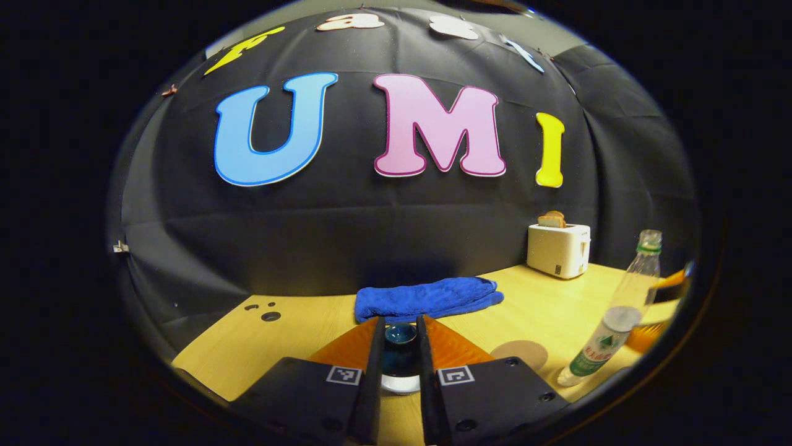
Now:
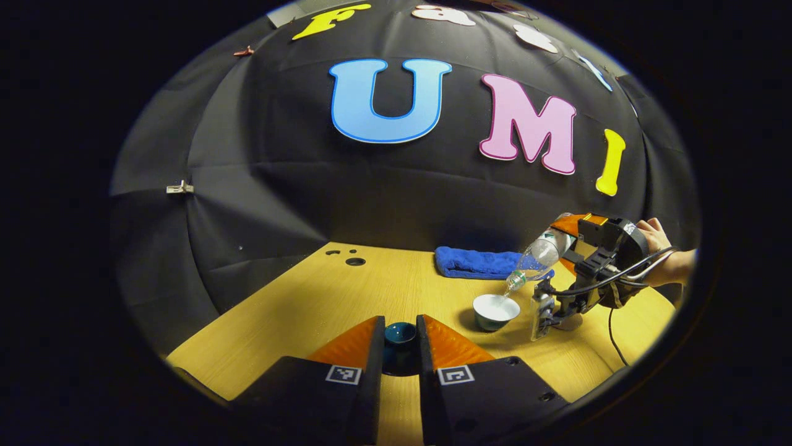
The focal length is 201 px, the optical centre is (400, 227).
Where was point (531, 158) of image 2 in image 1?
[445, 166]
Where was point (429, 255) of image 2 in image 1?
[351, 300]
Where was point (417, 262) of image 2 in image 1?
[336, 311]
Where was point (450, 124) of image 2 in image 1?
[337, 146]
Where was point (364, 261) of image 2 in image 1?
[279, 315]
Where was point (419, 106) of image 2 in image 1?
[298, 131]
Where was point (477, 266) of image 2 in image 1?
[402, 307]
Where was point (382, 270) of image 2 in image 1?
[296, 324]
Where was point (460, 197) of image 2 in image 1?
[364, 230]
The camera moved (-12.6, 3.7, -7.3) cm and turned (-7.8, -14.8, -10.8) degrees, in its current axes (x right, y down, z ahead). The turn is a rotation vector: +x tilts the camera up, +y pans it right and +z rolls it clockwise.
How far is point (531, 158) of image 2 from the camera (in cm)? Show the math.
In image 1: (445, 166)
Lens distortion: too large to triangulate
Depth by eye ≈ 45.7 cm
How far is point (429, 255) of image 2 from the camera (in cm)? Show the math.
In image 1: (351, 300)
Lens distortion: too large to triangulate
Depth by eye ≈ 63.2 cm
